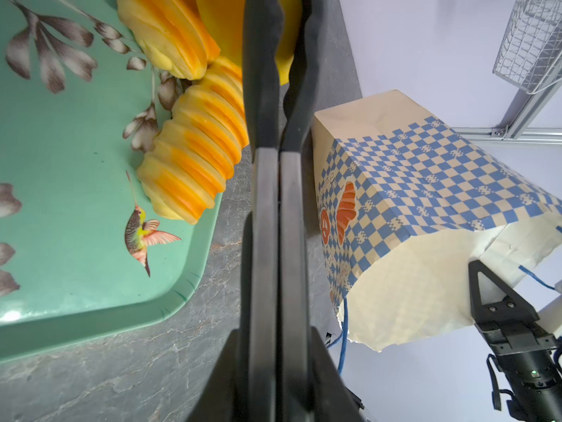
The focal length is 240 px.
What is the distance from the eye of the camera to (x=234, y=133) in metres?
0.20

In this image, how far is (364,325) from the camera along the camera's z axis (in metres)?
0.42

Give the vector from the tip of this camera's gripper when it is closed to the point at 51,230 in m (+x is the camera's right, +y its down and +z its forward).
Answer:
(-0.133, -0.039, 0.042)

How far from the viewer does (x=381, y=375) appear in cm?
80.7

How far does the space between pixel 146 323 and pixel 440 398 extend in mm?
907

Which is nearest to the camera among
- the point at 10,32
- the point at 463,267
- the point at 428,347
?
the point at 10,32

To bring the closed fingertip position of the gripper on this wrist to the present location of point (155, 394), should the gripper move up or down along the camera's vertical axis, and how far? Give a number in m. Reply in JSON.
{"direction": "down", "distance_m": 0.120}

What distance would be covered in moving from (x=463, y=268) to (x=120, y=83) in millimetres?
477

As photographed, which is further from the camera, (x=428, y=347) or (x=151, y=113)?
(x=428, y=347)

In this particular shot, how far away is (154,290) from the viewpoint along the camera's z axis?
0.674 ft

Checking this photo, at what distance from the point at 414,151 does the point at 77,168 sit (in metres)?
0.37

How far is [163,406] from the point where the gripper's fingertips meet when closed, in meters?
0.23

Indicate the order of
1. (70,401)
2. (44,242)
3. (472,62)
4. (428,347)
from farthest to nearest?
(428,347) → (472,62) → (70,401) → (44,242)

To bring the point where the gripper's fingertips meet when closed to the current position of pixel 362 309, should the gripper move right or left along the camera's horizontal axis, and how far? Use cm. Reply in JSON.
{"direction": "right", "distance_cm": 14.5}

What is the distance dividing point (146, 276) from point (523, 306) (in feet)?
1.54

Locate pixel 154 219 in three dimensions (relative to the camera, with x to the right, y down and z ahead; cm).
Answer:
(-10.7, 0.7, 19.4)

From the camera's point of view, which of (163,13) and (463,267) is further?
(463,267)

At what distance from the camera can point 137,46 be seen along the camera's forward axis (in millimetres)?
159

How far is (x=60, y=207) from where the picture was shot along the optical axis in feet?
0.45

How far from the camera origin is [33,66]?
0.385 ft

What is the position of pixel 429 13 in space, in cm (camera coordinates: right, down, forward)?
(29.2, -36.6, 47.9)

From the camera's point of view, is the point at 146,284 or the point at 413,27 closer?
the point at 146,284

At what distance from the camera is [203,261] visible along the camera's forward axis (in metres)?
0.23

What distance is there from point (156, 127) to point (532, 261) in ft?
1.56

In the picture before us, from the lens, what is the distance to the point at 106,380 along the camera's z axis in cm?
18.6

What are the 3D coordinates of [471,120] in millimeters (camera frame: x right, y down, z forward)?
(586, -261, 761)

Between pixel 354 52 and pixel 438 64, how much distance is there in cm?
20.1
